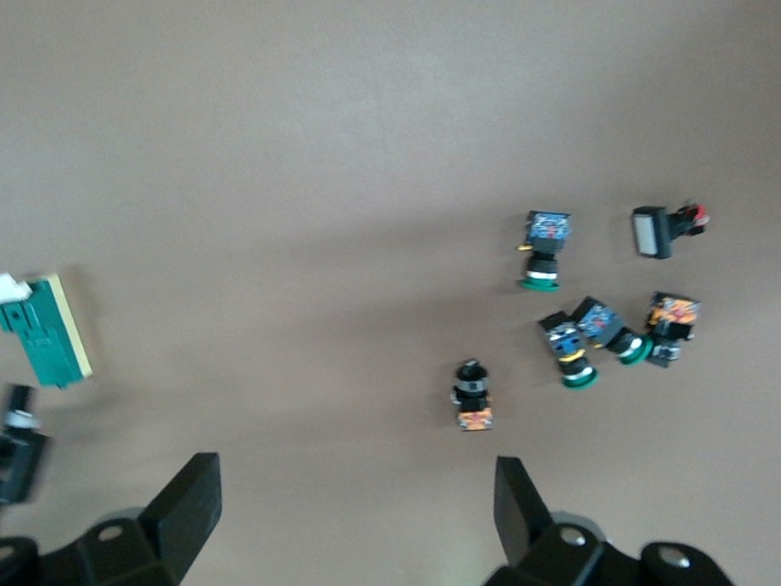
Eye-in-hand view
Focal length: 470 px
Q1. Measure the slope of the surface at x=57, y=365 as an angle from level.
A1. 9 degrees

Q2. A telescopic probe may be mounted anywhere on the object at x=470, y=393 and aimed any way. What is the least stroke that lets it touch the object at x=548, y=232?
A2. 3.9 inches

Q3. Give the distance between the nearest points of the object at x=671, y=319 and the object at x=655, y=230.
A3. 1.8 inches

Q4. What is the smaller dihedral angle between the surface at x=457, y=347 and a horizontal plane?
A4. 0 degrees

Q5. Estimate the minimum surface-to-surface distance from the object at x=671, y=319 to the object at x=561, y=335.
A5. 2.1 inches

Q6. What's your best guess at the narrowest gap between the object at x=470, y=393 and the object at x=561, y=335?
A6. 2.8 inches

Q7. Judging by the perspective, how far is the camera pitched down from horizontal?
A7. 74 degrees

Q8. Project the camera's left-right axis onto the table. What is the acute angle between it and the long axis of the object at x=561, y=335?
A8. 61 degrees

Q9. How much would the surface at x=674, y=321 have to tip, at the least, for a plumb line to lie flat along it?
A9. 79 degrees

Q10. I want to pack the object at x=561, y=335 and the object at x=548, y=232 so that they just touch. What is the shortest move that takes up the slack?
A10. 1.2 inches

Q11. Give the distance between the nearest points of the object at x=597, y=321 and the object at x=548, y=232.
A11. 1.4 inches

